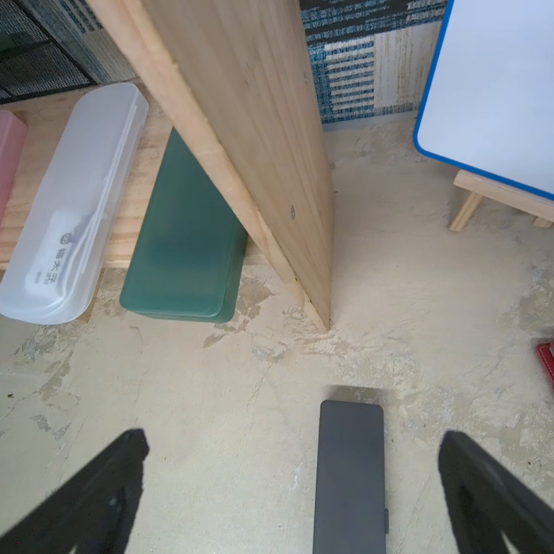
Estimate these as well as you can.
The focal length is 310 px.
the dark green case at (184, 272) lateral offset relative to the gripper	7.1 centimeters left
the frosted case at (49, 281) along-axis offset from the gripper tips	13.8 centimeters
the dark green case at (184, 272) forward separation from the jaw tips along the gripper's pointing direction	11.9 centimeters
side shift to align with the frosted case at (49, 281)	18.0 centimeters left
